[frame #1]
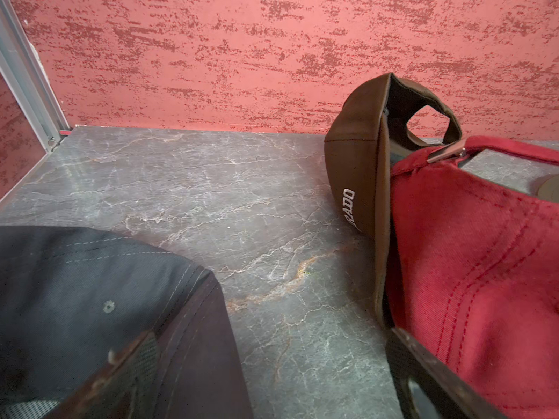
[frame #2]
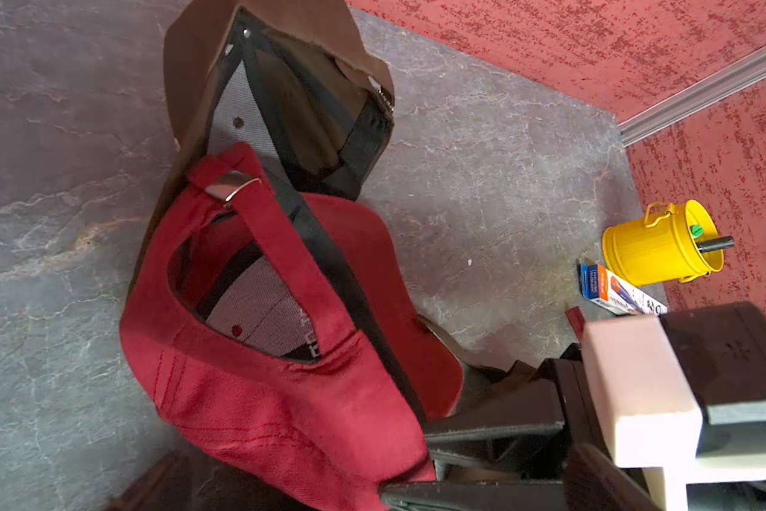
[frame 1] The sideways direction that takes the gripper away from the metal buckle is left.
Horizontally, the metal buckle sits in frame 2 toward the left.
